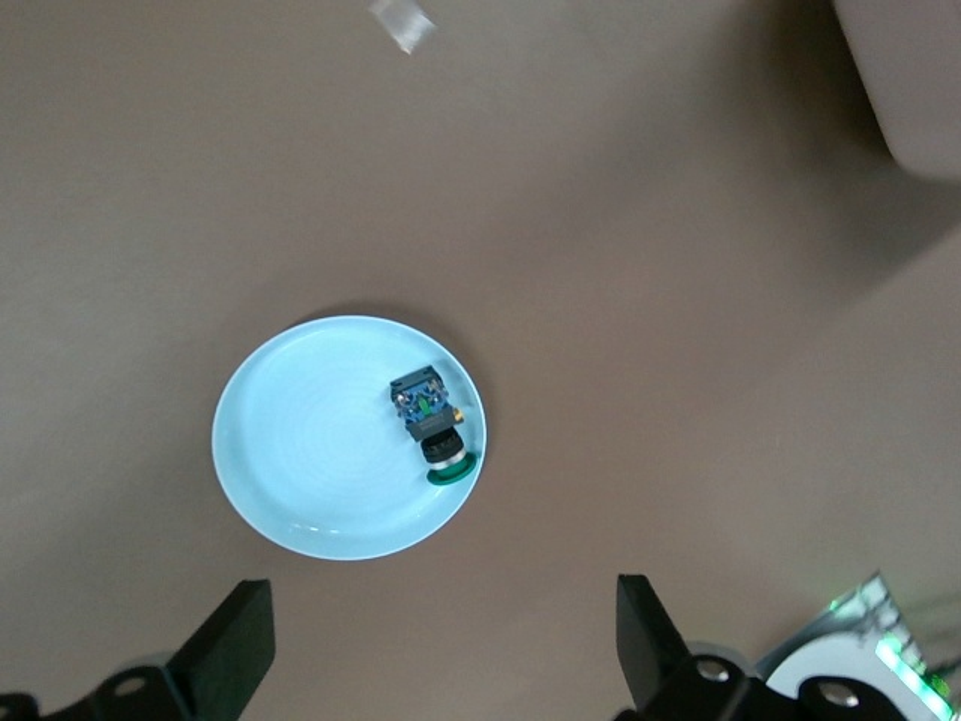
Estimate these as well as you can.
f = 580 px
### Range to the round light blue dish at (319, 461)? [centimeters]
Approximately 41.8 cm.

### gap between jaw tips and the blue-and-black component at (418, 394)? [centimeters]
Approximately 23.3 cm.

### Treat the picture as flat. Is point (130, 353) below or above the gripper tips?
Above.

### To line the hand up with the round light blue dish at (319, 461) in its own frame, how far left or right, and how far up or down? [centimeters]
11.0 cm to the left; 2.8 cm down.

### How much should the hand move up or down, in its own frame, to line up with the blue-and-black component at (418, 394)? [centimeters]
2.4 cm up.

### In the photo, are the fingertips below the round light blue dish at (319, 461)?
Yes.

